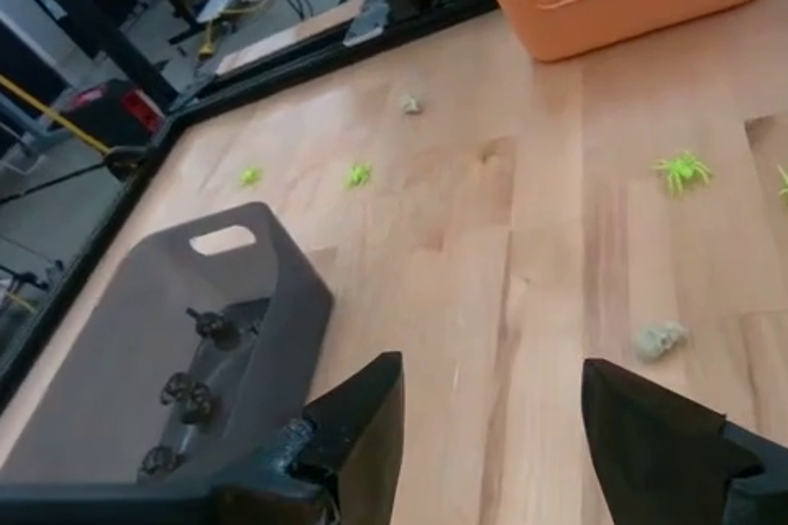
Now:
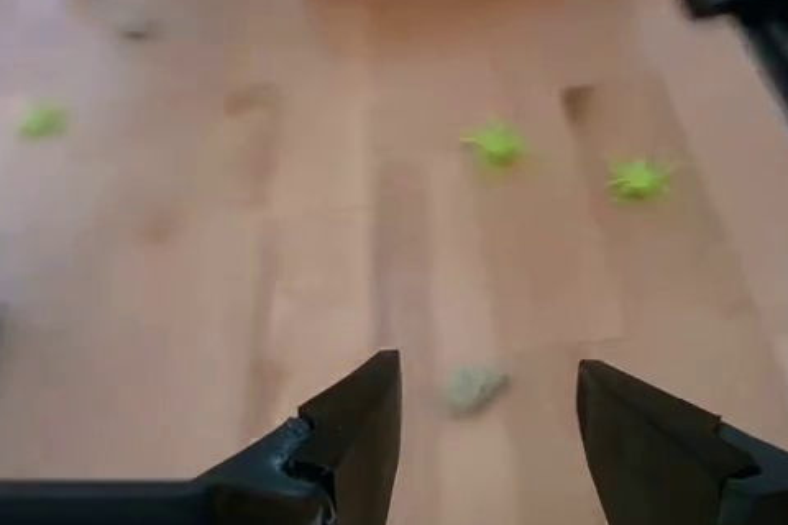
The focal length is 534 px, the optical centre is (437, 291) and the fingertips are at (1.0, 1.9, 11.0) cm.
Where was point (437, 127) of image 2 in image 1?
[637, 158]
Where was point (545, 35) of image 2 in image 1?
[733, 77]
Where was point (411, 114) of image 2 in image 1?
[616, 150]
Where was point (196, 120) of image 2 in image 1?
[456, 167]
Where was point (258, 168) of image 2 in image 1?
[500, 197]
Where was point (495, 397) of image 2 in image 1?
[674, 350]
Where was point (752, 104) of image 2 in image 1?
out of view
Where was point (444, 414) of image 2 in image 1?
[636, 360]
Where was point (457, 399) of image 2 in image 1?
[645, 350]
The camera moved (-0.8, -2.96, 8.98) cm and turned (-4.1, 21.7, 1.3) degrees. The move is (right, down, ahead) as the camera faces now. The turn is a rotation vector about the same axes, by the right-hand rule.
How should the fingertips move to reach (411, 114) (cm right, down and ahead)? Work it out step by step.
Same point in image 1: (616, 150)
Lens distortion: small
Corrected for the turn = (616, 150) rotated by (4.1, -21.7, -1.3) degrees = (405, 114)
Disparity in x = 405 - 411 = -6 px, too small to triangulate
Depth: about 26.3 cm
Right of the camera = (x - centre x) * depth / focal length = (411 - 437) * 26.3 / 534 = -1.3 cm
Down from the camera = (y - centre y) * depth / focal length = (114 - 291) * 26.3 / 534 = -8.7 cm
Offset = (right, down, depth) - fingertips = (-1.3, -8.7, 26.3) - (1.0, 1.9, 11.0) = (-2.3, -10.6, 15.3) cm
Between the fingers? no
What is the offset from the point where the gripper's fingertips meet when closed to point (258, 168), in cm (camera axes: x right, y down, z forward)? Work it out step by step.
Same point in image 1: (500, 197)
Lens distortion: small
Corrected for the turn = (500, 197) rotated by (4.1, -21.7, -1.3) degrees = (291, 154)
Disparity in x = 291 - 258 = 33 px
Pixels from centre = 291 - 437 = -146 px
Depth = (focal length * move right - pixels from centre * move ahead) / disparity = (534 * (-0.8) - (-146) * 8.98) / 33 = (-427.2 - (-1311.08)) / 33 = 883.88 / 33 = 26.8 cm
Right of the camera = (x - centre x) * depth / focal length = (258 - 437) * 26.8 / 534 = -9.0 cm
Down from the camera = (y - centre y) * depth / focal length = (168 - 291) * 26.8 / 534 = -6.2 cm
Offset = (right, down, depth) - fingertips = (-9.0, -6.2, 26.8) - (1.0, 1.9, 11.0) = (-10.0, -8.1, 15.8) cm
Between the fingers? no
